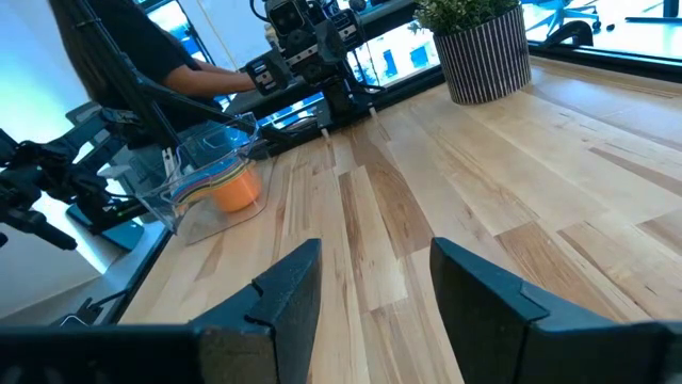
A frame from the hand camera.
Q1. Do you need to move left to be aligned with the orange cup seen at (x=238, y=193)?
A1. yes

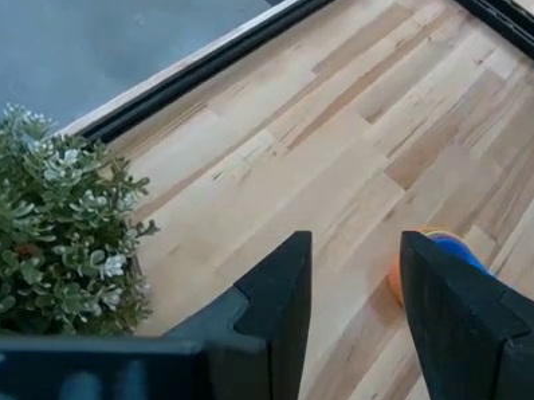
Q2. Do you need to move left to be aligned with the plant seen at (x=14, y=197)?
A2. yes

